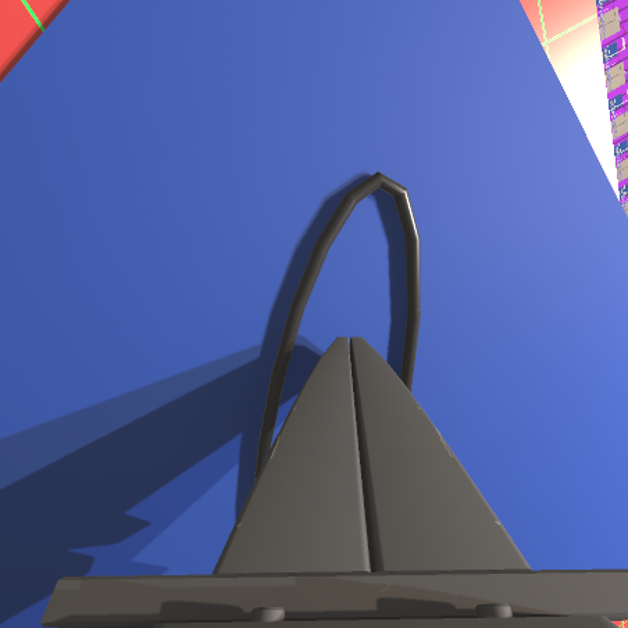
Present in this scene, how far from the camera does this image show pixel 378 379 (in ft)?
0.290

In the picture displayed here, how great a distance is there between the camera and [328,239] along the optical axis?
0.304 feet

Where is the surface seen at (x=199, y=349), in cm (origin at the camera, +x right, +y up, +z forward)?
(-3.3, -1.0, 10.0)

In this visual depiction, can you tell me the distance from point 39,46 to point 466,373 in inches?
5.99

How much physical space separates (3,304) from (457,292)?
0.423 feet

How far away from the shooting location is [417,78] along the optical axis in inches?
3.43

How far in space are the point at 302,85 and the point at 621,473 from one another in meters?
0.239

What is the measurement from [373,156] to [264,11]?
4.3 centimetres

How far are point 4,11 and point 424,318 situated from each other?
0.130m

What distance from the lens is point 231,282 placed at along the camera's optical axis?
3.73 inches

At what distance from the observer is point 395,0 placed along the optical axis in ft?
0.260

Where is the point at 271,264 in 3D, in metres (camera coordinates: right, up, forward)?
(-0.012, 0.015, 0.096)

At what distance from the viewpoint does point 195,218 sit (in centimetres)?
8.7

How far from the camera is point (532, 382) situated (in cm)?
14.0

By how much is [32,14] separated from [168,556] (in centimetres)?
15.5

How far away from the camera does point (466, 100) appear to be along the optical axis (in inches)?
3.64

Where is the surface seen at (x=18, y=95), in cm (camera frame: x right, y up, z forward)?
(-6.3, 4.7, 7.0)

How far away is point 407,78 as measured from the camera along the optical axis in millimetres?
87
